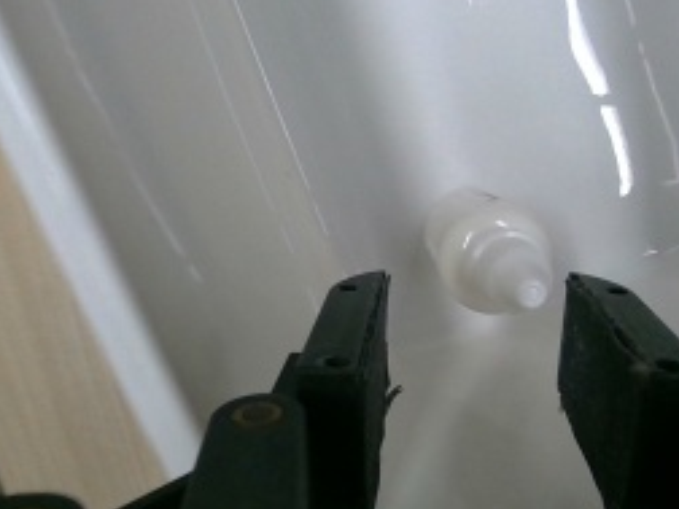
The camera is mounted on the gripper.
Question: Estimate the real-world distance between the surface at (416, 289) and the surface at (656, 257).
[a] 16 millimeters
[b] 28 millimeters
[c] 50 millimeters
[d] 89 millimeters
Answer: d

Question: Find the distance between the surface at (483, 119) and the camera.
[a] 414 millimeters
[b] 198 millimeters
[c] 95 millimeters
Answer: b

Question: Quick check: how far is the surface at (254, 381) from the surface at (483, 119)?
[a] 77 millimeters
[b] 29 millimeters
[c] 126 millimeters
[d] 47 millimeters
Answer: c

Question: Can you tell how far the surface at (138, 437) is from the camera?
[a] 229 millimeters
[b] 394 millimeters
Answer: a

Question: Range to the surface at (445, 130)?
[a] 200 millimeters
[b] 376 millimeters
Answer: a

